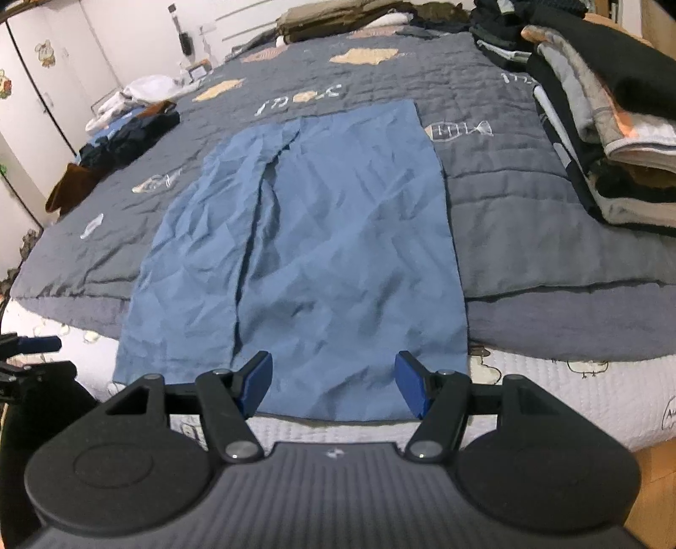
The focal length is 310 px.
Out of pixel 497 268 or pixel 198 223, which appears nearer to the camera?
pixel 497 268

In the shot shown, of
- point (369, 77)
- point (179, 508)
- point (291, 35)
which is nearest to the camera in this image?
point (179, 508)

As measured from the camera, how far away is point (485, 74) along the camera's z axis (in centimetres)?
52.5

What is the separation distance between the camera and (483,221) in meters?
0.283

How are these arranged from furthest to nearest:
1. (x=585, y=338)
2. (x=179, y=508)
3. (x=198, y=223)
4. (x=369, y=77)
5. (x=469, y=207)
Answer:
(x=369, y=77), (x=198, y=223), (x=469, y=207), (x=585, y=338), (x=179, y=508)

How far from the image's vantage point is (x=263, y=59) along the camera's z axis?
1125 millimetres

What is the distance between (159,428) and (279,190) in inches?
14.09

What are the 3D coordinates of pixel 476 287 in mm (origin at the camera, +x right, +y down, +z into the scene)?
(123, 3, 255)

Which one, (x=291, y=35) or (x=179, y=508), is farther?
(x=291, y=35)

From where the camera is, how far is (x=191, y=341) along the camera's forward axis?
28.6 centimetres

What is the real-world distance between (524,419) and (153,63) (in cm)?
276.5

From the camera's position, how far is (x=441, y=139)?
391mm

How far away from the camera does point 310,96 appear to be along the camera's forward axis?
0.614m

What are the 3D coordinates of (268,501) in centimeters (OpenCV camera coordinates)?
(-1.1, 3.7, 4.3)

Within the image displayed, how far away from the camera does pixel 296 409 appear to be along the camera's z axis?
0.770 ft

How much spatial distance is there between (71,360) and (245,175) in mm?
395

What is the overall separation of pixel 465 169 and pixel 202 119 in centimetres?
71.7

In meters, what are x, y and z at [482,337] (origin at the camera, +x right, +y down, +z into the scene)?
(0.122, 0.044, 0.239)

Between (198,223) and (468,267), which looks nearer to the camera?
(468,267)

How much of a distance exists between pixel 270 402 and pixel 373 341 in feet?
0.323

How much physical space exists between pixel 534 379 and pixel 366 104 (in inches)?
20.77

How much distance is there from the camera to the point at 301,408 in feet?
0.767

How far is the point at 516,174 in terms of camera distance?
12.18 inches
